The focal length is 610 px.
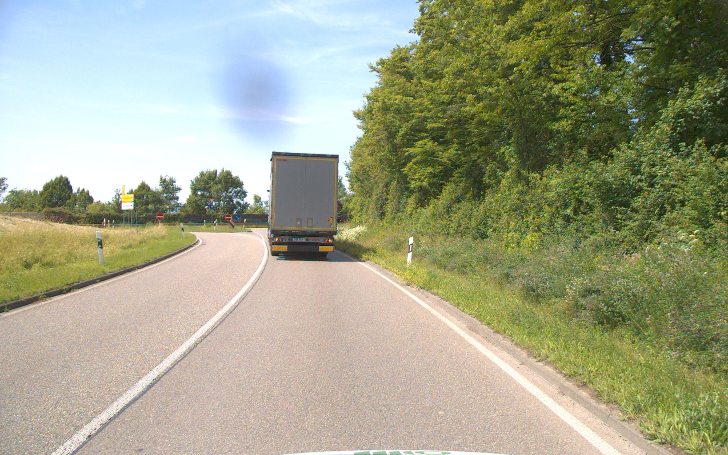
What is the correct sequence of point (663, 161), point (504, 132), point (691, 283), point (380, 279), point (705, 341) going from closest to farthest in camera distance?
point (705, 341) → point (691, 283) → point (663, 161) → point (380, 279) → point (504, 132)

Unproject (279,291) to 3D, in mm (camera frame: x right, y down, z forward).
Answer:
(-1986, 1422, 13422)

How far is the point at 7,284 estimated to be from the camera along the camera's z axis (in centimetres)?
1181

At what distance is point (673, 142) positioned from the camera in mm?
11423

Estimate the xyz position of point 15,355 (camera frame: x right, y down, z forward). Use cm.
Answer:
(-408, 145, 705)

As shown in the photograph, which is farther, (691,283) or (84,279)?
(84,279)

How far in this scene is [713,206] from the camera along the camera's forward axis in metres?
9.26

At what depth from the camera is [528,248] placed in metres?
16.5

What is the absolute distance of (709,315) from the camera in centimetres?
667

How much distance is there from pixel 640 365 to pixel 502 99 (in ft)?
45.1

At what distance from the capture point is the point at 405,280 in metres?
15.4

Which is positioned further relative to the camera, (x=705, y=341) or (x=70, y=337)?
(x=70, y=337)

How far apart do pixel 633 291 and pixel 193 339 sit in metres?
5.69

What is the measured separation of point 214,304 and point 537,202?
31.3ft

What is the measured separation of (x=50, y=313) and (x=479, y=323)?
6.94 metres

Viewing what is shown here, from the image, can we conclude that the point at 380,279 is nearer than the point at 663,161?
No

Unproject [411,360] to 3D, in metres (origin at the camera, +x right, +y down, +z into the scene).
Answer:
(0.47, 1.49, 7.00)

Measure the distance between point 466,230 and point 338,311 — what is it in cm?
1400

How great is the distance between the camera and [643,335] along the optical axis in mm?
7744

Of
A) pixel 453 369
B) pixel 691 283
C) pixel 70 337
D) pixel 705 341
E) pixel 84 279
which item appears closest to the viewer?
pixel 453 369

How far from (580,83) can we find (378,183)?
26.6 meters

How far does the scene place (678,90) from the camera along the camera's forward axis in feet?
43.8

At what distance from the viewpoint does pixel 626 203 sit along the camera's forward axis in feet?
37.4
